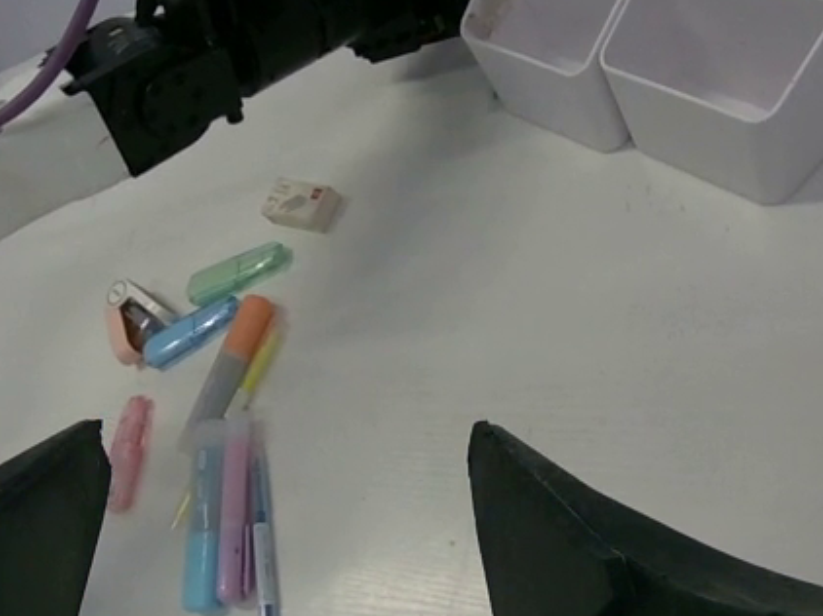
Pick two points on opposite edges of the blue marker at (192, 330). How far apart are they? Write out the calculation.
True size ≈ 8.3 cm
Opposite edges: (145, 362), (236, 301)
Size in pixels = sqrt((236 - 145)^2 + (362 - 301)^2) = 110 px
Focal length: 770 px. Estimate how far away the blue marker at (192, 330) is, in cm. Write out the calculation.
Distance = focal length * true size / size in pixels = 770 * 8.3 / 110 = 58.1 cm
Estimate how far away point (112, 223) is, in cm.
68.3
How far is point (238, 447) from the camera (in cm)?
47.6
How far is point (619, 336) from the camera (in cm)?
38.8
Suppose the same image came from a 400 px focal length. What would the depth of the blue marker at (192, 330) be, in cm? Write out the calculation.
Distance = focal length * true size / size in pixels = 400 * 8.3 / 110 = 30.2 cm
